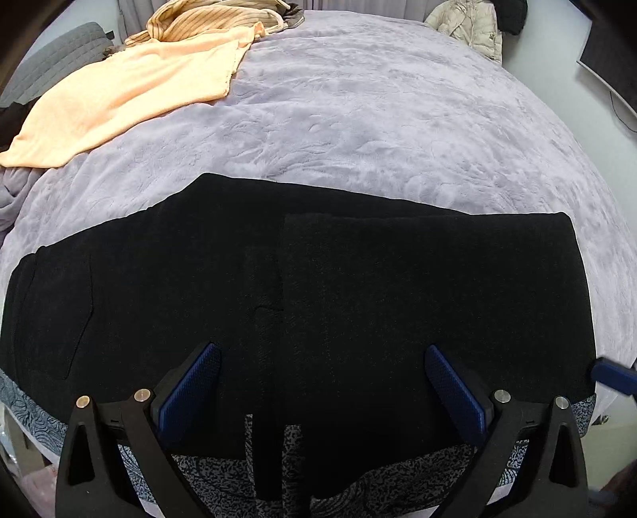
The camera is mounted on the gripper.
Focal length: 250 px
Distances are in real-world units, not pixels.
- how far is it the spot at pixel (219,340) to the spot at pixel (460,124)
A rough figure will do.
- 13in
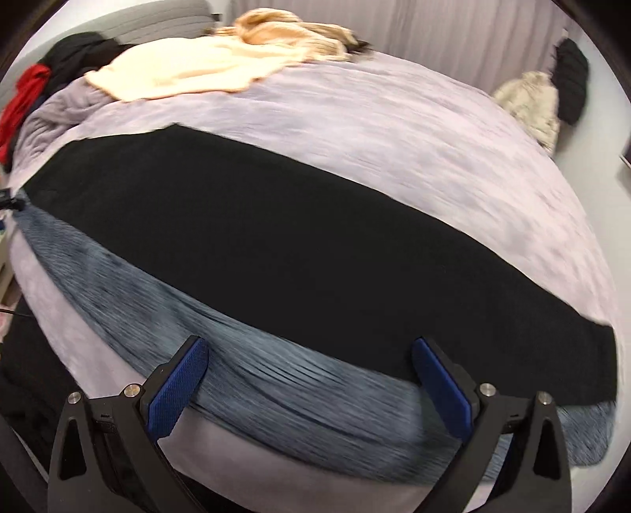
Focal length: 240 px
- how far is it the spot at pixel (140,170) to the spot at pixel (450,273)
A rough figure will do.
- 11in
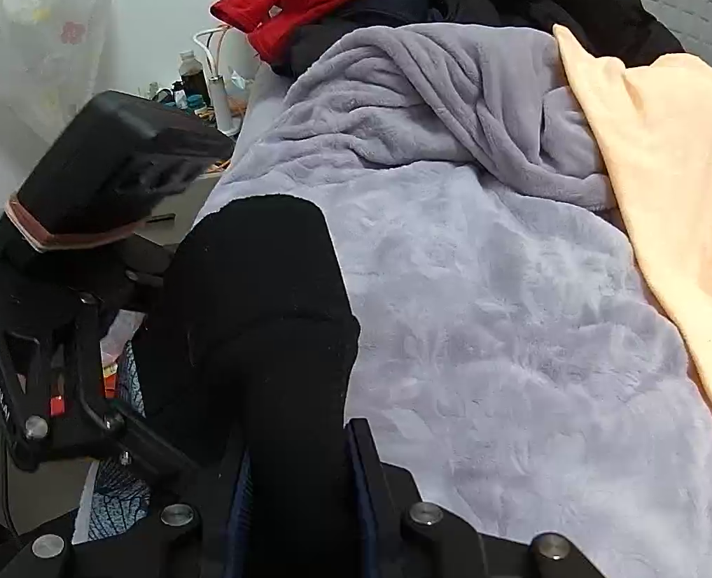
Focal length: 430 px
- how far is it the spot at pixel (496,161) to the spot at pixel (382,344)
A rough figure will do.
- 10in
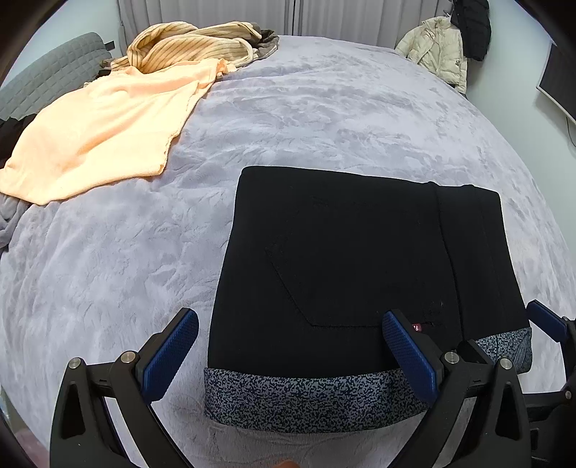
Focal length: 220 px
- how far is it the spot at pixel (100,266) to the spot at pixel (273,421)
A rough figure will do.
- 9in
